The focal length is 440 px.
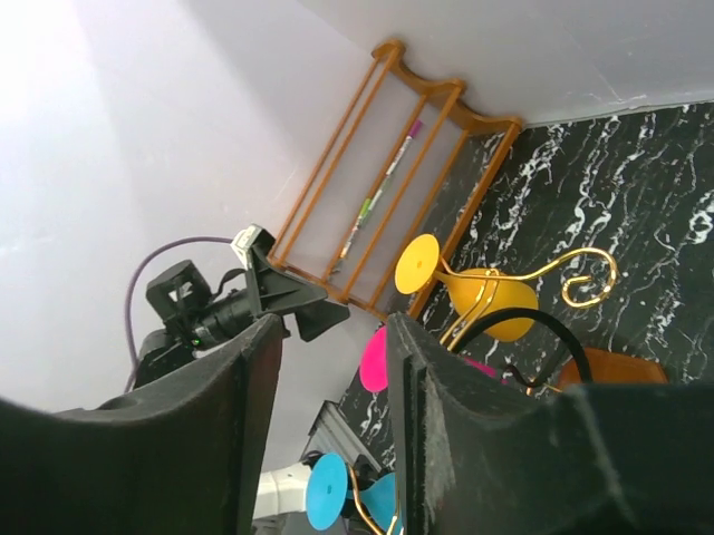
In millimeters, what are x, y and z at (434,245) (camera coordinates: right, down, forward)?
(86, -29, 492)

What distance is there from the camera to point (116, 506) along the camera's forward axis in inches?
2.15

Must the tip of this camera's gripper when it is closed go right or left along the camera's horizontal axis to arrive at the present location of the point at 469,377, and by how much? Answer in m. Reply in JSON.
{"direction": "right", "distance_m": 0.031}

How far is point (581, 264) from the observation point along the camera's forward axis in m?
0.634

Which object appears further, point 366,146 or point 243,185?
point 366,146

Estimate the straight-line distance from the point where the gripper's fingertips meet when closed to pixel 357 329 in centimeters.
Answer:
90.7

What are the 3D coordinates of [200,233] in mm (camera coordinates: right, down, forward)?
(-313, -76, 869)

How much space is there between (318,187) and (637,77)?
0.580 metres

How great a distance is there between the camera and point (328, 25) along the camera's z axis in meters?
0.880

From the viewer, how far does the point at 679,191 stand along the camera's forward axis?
1.832ft

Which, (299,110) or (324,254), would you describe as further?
(324,254)

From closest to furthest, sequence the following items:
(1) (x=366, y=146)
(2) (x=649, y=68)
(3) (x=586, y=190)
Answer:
(2) (x=649, y=68) → (3) (x=586, y=190) → (1) (x=366, y=146)

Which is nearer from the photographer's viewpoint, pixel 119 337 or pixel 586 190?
pixel 586 190

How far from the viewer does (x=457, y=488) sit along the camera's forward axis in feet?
0.225

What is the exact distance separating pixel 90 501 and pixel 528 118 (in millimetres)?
939

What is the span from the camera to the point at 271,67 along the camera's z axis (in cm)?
85.4

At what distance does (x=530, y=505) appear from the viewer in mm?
49

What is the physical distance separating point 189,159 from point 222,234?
0.156m

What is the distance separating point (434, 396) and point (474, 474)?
0.087 ft

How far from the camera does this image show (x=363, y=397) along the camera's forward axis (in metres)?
0.947

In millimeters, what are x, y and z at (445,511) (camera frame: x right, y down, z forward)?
(16, 43, 78)

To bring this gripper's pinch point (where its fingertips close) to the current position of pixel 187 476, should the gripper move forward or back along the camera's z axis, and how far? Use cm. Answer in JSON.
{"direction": "back", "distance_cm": 8.0}

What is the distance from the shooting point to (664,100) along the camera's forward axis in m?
0.627

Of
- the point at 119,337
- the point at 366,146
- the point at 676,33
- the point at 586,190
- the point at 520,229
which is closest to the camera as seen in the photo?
the point at 676,33

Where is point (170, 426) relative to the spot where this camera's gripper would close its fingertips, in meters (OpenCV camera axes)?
(-0.019, 0.006, -0.086)

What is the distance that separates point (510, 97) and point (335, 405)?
76.6 cm

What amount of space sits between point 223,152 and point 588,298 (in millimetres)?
688
